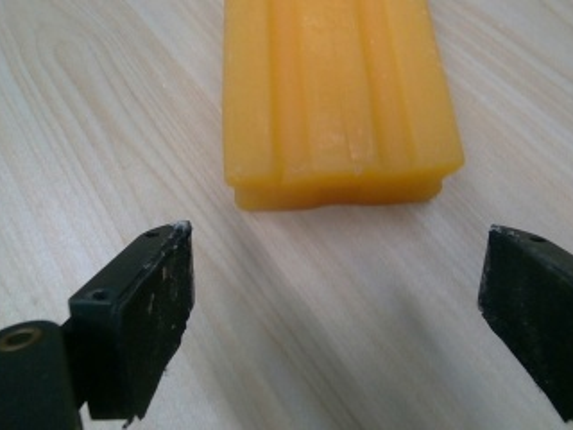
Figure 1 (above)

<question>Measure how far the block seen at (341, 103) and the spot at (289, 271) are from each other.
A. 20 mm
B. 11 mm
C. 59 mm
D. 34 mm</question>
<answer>C</answer>
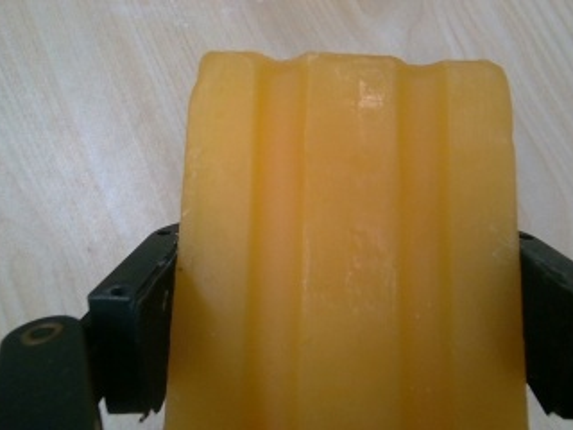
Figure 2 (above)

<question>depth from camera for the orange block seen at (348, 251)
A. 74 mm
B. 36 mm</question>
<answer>A</answer>
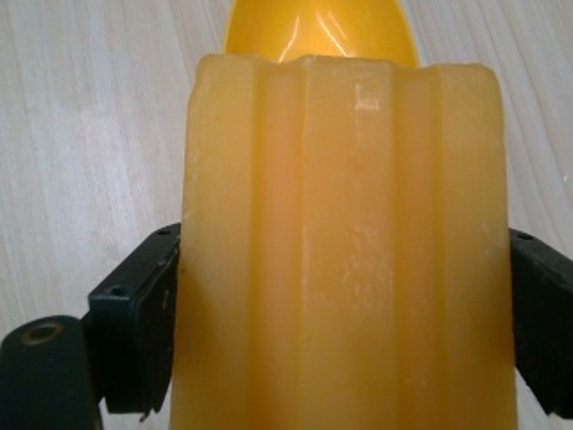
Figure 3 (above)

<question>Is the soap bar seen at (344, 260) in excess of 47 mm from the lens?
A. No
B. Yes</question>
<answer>B</answer>
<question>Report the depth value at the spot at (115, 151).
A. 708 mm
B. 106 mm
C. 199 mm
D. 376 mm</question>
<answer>C</answer>
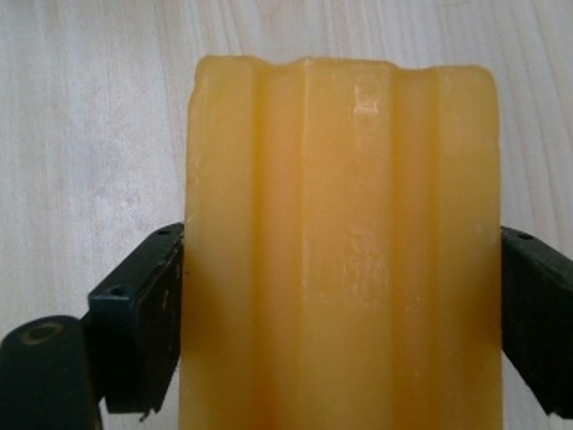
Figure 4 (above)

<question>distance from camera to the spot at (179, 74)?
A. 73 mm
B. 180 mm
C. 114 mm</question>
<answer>B</answer>
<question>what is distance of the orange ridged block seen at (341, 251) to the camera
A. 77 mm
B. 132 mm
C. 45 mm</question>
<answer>A</answer>
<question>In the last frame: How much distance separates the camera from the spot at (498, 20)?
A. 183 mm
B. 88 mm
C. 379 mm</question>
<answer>A</answer>
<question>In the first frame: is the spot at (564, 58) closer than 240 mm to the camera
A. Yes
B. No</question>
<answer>A</answer>
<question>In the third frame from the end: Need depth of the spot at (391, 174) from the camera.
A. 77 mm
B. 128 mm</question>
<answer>A</answer>
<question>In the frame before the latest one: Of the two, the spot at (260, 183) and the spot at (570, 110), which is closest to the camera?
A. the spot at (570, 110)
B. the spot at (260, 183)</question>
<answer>B</answer>
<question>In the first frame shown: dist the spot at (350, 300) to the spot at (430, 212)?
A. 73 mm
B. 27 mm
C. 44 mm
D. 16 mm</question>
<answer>C</answer>
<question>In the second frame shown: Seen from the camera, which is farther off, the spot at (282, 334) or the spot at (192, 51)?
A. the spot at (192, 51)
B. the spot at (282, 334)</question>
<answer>A</answer>
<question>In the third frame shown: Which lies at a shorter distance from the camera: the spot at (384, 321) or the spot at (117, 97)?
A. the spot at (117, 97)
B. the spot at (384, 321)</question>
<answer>B</answer>
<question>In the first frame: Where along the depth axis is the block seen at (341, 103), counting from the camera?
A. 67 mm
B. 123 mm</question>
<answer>B</answer>
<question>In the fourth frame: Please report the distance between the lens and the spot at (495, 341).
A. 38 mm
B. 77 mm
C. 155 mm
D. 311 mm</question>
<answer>B</answer>
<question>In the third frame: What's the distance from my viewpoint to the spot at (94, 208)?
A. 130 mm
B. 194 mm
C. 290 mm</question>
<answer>B</answer>
